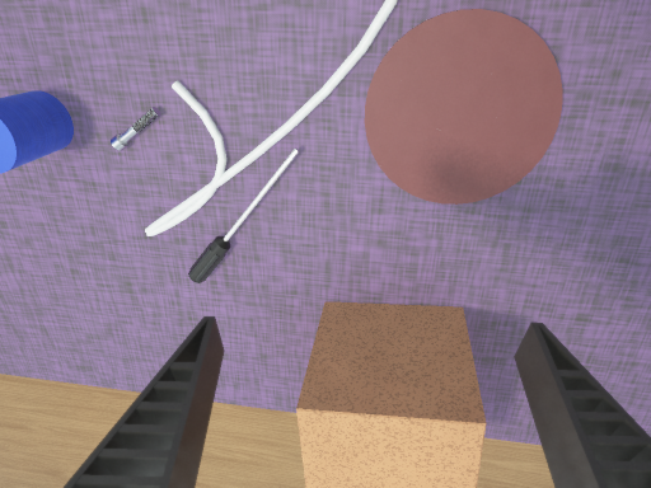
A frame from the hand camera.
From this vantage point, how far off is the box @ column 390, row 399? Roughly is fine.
0.24 m
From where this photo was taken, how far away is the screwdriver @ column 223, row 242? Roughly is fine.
0.30 m
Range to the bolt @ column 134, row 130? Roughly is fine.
0.27 m
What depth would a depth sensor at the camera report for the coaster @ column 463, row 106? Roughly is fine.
0.24 m
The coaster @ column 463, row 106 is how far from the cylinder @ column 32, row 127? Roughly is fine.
0.24 m
